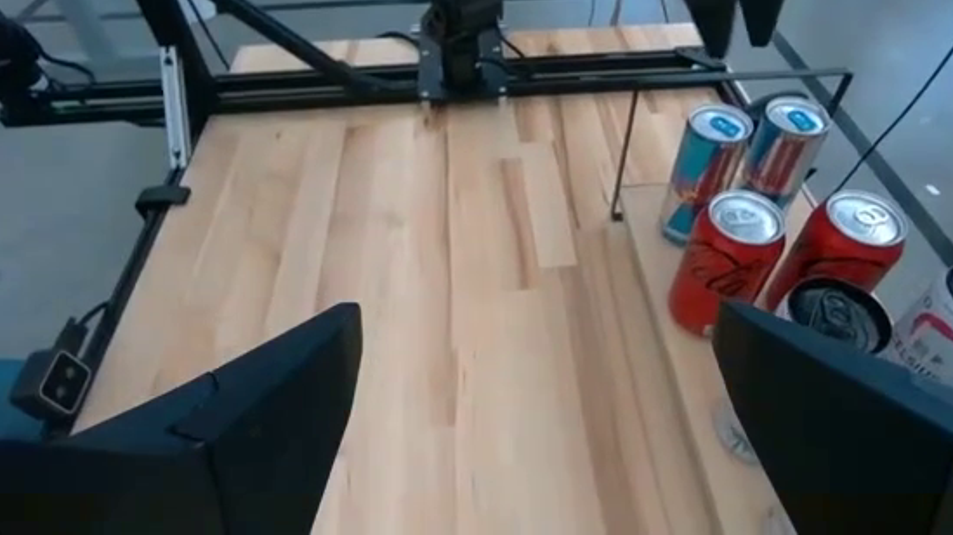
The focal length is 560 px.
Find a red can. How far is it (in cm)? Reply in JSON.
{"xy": [736, 240], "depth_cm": 39.6}
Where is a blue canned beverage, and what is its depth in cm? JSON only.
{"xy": [717, 125], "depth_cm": 46.7}
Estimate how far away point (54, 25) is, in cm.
254.3
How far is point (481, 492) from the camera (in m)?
0.44
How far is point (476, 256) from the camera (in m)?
0.61
